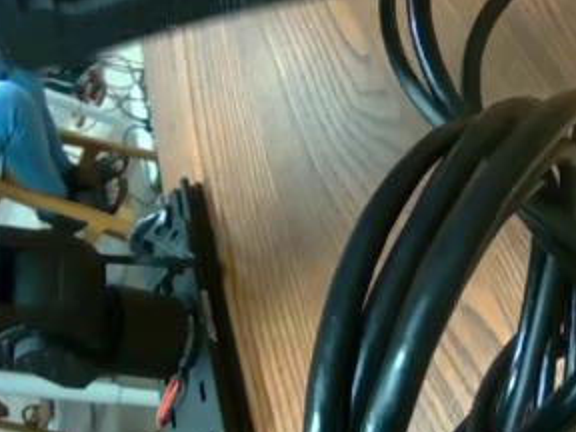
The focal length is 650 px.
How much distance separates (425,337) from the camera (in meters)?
0.074

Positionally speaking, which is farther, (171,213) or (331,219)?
(171,213)

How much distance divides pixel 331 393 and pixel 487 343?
0.839ft

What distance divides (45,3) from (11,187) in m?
2.032

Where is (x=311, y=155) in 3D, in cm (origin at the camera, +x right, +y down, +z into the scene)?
(1.9, -4.4, 48.0)

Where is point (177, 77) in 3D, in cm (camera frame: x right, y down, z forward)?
(-11.4, -14.6, 71.3)

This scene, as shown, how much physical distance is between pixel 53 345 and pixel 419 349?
37.0 cm

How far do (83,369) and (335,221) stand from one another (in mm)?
188

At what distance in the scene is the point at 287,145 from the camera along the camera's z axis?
51.0cm

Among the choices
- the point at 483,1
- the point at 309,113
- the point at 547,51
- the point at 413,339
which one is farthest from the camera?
the point at 309,113

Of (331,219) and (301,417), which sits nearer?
(301,417)

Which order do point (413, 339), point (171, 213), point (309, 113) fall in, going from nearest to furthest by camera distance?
point (413, 339), point (309, 113), point (171, 213)

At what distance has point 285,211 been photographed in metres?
0.485

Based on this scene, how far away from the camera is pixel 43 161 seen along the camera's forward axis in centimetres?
204.2

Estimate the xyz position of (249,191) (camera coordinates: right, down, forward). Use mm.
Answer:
(-29, -19, 535)

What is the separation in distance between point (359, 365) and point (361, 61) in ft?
1.341

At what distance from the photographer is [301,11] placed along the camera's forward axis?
0.552m

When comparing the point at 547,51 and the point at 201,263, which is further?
the point at 201,263

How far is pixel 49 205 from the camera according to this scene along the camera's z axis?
2.036 m

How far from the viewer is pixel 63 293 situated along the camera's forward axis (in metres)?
0.404

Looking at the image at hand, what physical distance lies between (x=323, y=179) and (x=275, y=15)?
7.80 inches

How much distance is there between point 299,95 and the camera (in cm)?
51.5

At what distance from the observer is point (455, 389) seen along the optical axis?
0.320 metres
